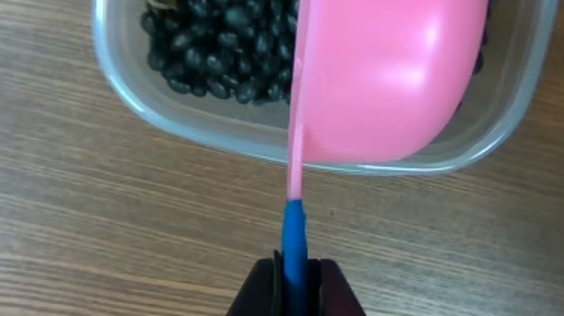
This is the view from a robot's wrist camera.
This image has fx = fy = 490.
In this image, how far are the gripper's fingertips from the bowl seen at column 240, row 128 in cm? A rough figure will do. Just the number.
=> 9
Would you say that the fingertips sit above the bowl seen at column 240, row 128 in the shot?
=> no
